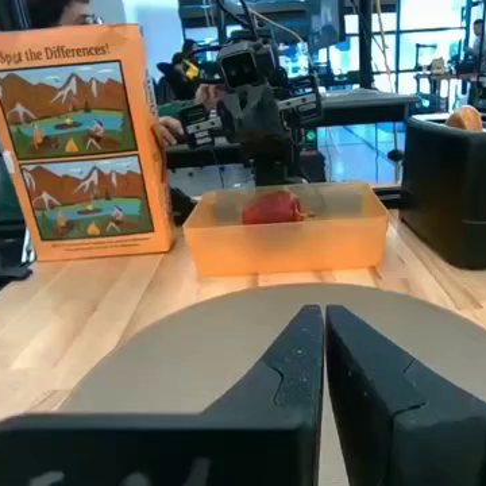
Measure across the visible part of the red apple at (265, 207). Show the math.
True size ≈ 8.2 cm
Edge pixels: (244, 209), (300, 205)
Size in pixels = √((300 − 244)² + (209 − 205)²) = 56 px
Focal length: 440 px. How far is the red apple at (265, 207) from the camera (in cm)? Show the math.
Depth = focal length × true size / size in pixels = 440 × 8.2 / 56 = 64.4 cm
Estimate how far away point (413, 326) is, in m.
0.419
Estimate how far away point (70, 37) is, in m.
0.522
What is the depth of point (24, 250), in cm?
64.8
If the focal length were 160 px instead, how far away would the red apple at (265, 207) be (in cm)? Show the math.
Depth = focal length × true size / size in pixels = 160 × 8.2 / 56 = 23.4 cm
